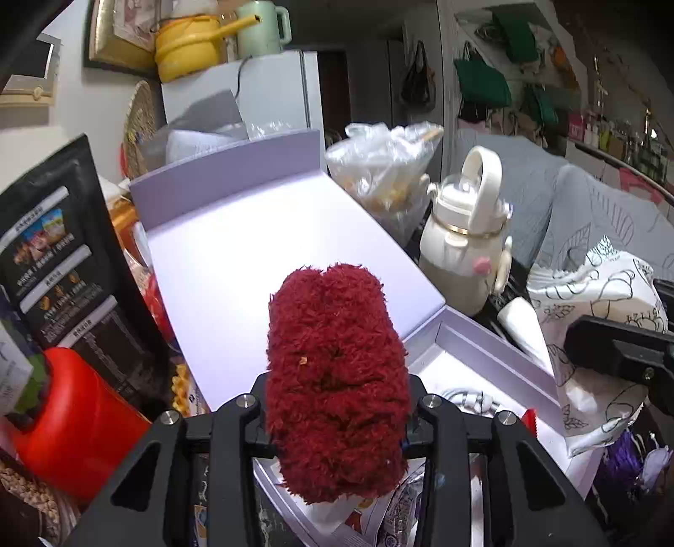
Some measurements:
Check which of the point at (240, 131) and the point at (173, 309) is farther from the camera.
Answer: point at (240, 131)
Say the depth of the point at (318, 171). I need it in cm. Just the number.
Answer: 30.1
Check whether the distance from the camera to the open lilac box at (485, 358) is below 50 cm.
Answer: yes
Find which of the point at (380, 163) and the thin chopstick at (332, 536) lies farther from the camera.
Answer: not in the image
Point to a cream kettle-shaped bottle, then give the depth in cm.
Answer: (468, 236), 22.3 cm
